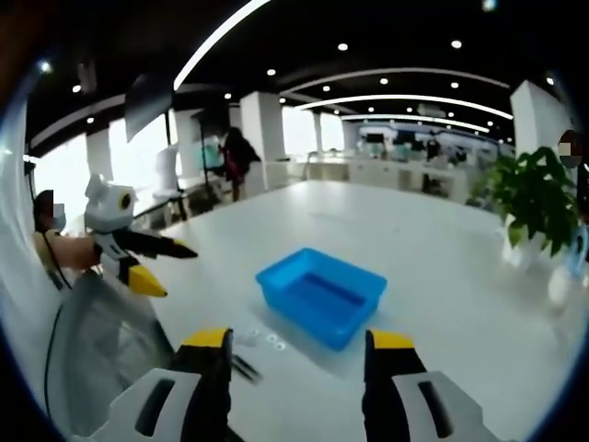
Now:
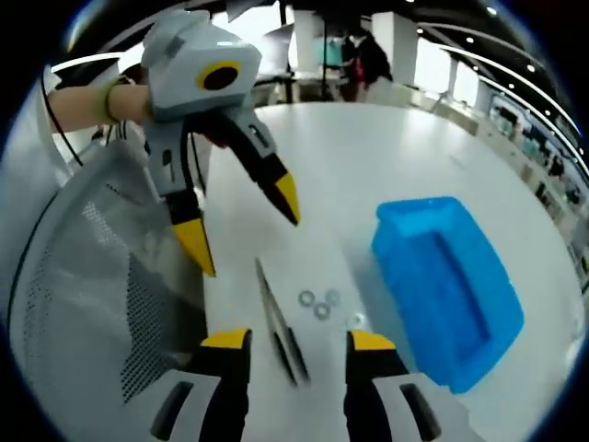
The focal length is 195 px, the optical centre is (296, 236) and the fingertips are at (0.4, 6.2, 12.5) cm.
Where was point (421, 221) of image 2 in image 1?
[290, 272]
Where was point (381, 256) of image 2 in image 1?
[273, 303]
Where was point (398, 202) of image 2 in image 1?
[268, 268]
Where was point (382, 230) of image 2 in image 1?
[265, 288]
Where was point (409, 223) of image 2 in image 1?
[281, 277]
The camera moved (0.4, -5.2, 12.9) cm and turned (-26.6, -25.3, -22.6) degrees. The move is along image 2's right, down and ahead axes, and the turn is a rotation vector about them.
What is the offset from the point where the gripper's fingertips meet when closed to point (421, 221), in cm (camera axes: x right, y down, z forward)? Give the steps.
In image 1: (290, 272)
Lens distortion: too large to triangulate
Estimated depth ≈ 18.1 cm
Right of the camera ≈ 13.5 cm
Down from the camera ≈ -1.6 cm
Offset = (right, down, depth) − fingertips = (13.5, -1.6, 18.1) − (0.4, 6.2, 12.5) = (13.1, -7.8, 5.6) cm
If I closed now, would that point be between the fingertips? no
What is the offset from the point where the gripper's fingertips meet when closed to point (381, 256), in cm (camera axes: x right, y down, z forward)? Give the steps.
In image 1: (273, 303)
Lens distortion: small
Without the rotation = (273, 303) rotated by (26.6, 25.3, 22.6) degrees = (354, 215)
Disparity in y = 215 − 256 = -41 px
Pixels from centre = 215 − 236 = -21 px
Depth = (focal length × move down − pixels from centre × move ahead) ÷ disparity = (195 × (-5.2) − (-21) × 12.9) ÷ (-41) = (-1014 − (-270.9)) ÷ (-41) = -743.1 ÷ (-41) = 18.1 cm
Right of the camera ≈ 8.4 cm
Down from the camera ≈ 2.0 cm
Offset = (right, down, depth) − fingertips = (8.4, 2.0, 18.1) − (0.4, 6.2, 12.5) = (8.0, -4.2, 5.6) cm
If I closed now, would that point be between the fingertips? no
